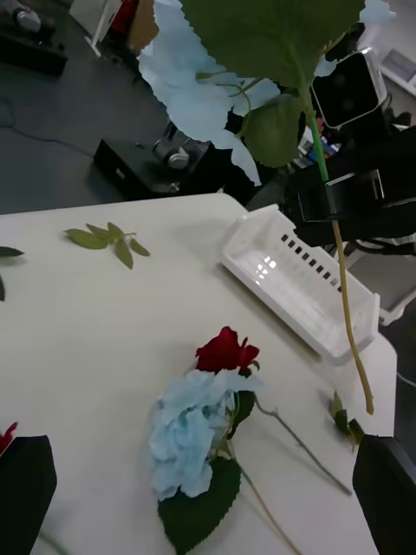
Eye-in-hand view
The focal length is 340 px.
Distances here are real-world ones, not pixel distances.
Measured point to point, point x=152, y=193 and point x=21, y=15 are 1.96 m apart.
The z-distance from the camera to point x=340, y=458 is 0.54 m.
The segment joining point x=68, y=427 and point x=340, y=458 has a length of 0.43 m.
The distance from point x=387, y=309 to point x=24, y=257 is 2.15 m.
